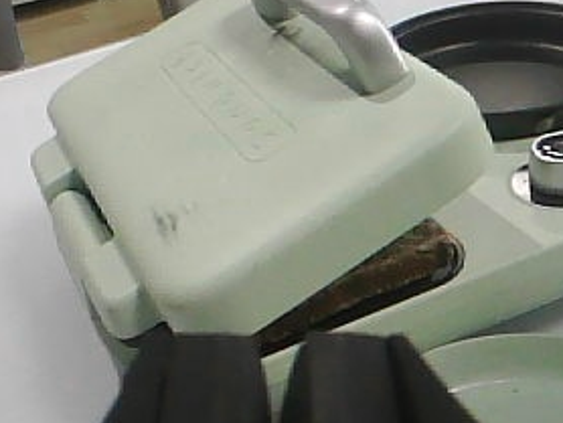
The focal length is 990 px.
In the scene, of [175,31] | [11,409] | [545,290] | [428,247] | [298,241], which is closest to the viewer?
[298,241]

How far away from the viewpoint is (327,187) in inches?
16.24

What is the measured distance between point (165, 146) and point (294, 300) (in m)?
0.12

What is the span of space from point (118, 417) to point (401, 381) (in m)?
0.03

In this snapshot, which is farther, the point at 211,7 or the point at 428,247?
the point at 211,7

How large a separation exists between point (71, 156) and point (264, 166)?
0.453ft

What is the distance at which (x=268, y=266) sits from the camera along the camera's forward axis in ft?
1.32

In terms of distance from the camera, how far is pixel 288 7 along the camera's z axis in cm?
52.1

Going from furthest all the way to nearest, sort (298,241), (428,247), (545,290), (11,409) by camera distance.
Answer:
(11,409), (545,290), (428,247), (298,241)

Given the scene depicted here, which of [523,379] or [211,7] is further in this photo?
[211,7]

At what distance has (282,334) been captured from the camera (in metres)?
0.43

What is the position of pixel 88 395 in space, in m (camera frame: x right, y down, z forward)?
(-0.097, 0.093, 0.506)

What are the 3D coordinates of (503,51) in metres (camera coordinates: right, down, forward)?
(0.146, -0.106, 0.652)

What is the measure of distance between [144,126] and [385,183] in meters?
0.15

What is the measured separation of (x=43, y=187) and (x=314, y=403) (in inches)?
17.94

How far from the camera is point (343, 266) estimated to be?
1.363ft

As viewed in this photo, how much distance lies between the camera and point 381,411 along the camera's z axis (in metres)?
0.10

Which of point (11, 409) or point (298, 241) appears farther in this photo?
point (11, 409)

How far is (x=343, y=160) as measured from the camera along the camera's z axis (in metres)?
0.42

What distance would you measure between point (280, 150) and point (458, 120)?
0.08 metres

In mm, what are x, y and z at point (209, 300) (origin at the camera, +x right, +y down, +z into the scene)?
(-29, 36, 400)

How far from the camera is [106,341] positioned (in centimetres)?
53.1

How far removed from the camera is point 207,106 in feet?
1.62
